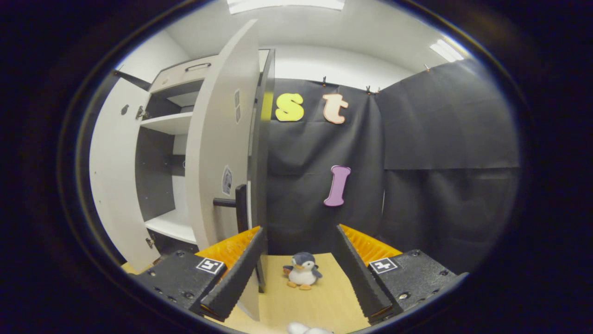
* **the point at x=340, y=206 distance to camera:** 91.0 centimeters.
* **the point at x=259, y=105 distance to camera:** 35.0 centimeters.
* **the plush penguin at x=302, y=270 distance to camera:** 52.7 centimeters.
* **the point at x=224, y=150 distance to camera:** 18.2 centimeters.
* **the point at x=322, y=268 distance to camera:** 71.7 centimeters.
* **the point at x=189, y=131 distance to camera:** 10.5 centimeters.
